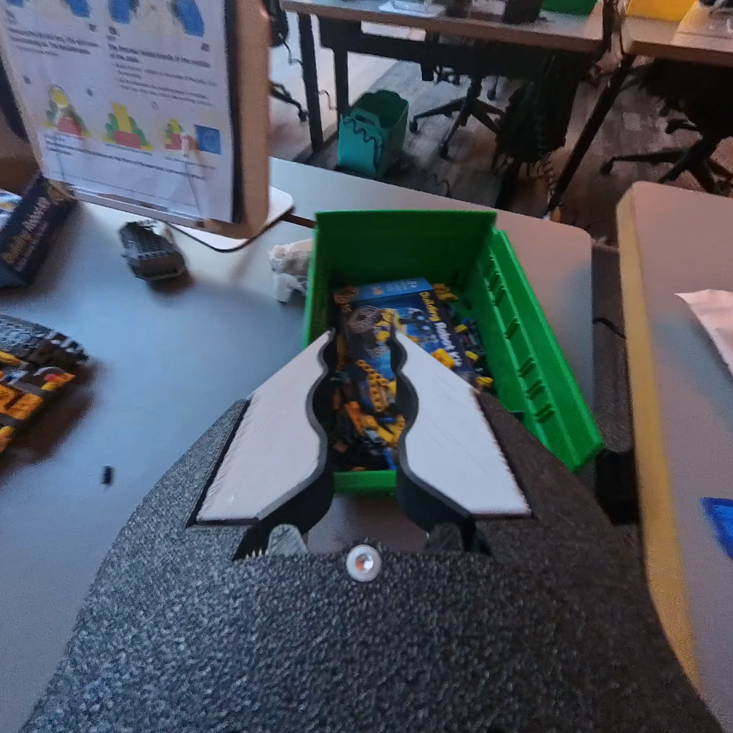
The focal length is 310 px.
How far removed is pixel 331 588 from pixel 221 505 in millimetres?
30

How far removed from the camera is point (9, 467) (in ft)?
0.957

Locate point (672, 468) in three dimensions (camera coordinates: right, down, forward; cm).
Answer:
(22.5, 7.5, 22.6)

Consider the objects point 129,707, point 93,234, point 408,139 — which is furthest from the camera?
point 408,139

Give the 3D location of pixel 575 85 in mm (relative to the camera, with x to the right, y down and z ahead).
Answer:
(850, -1143, 1250)

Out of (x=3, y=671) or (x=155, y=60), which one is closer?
(x=3, y=671)

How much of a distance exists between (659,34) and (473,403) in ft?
5.597

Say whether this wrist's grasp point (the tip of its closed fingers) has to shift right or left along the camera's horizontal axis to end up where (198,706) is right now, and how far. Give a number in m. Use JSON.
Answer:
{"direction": "left", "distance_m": 0.020}

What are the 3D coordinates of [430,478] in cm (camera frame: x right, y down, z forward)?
(1.5, 2.6, 7.0)

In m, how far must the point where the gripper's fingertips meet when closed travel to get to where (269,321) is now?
0.275

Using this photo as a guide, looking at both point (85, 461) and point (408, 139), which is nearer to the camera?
point (85, 461)

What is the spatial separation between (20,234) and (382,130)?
165.2cm

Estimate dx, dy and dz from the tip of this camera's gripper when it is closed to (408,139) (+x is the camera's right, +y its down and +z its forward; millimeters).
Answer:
(290, -1547, 1959)

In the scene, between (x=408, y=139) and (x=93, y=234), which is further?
(x=408, y=139)

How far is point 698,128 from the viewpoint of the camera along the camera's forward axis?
1412 millimetres

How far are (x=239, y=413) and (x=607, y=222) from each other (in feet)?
7.267

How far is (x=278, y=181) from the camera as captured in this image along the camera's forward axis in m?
0.565

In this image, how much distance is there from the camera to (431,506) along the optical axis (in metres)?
0.068

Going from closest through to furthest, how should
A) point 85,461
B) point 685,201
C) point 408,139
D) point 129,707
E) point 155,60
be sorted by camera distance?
point 129,707, point 85,461, point 155,60, point 685,201, point 408,139

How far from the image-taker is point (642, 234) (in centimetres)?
37.5

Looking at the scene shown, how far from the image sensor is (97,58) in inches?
13.36

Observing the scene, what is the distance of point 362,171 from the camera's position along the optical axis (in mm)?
1771

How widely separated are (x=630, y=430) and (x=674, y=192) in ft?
1.225

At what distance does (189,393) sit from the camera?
338 millimetres

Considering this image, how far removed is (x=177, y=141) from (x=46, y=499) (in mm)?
398

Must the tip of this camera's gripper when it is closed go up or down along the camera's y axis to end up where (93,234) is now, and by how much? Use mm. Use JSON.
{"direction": "up", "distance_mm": 189}

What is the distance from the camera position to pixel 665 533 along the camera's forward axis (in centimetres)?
21.1
